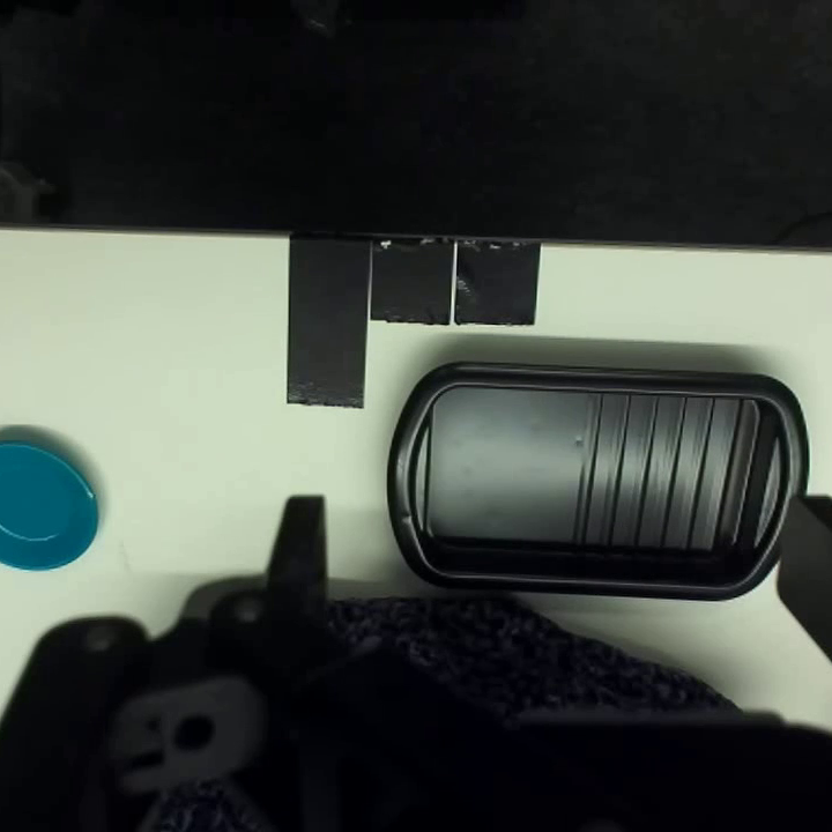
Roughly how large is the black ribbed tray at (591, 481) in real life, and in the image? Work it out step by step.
Actual size ≈ 25.9 cm
Edge pixels: (389, 473), (802, 489)
Size in pixels = √((802 - 389)² + (489 - 473)²) = 413 px
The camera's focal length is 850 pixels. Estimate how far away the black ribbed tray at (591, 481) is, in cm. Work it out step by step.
Distance = focal length × actual size / size in pixels = 850 × 25.9 / 413 = 53.3 cm
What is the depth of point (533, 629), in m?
0.569
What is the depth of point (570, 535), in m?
0.568
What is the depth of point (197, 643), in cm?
11.4
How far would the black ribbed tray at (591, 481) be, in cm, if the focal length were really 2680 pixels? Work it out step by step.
Distance = focal length × actual size / size in pixels = 2680 × 25.9 / 413 = 168.1 cm
